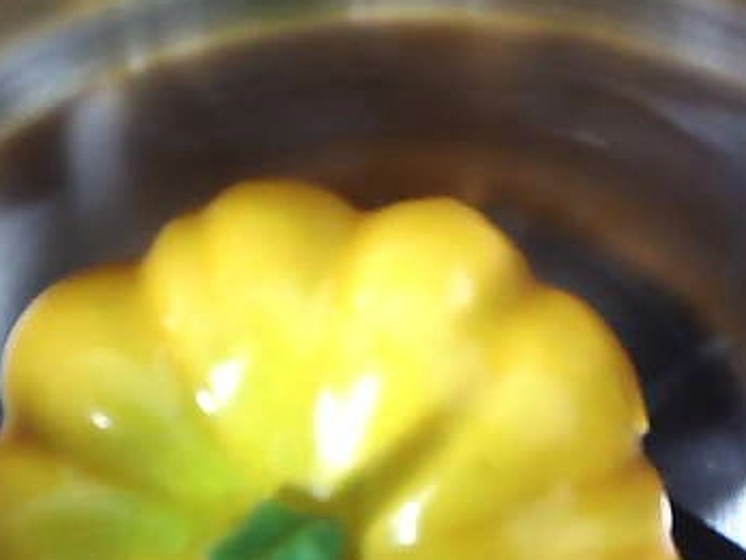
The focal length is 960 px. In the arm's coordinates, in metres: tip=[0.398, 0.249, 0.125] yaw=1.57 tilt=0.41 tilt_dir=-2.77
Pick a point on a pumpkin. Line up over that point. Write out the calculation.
Pumpkin: at (318, 533)
Where the gripper would land: (320, 525)
Error right in the image ≈ 0.006 m
Error up in the image ≈ 0.008 m
Image right, in the arm's axes = (cos(yaw), sin(yaw)) = (cos(1.57), sin(1.57)) = (0.001, 1.000)
Image up, in the arm's axes = (-sin(yaw), cos(yaw)) = (-1.000, 0.001)
Move = error right * image right + error up * image up = 0.006 * (0.001, 1.000) + 0.008 * (-1.000, 0.001) = (-0.008, 0.006) m
New position = tip + move = (0.398, 0.249) + (-0.008, 0.006) = (0.390, 0.255) m
Distance to move = sqrt((-0.008)^2 + 0.006^2) = 0.010 m
Lined up to begin with (within 0.02 m)? 0.010 < 0.02, so yes
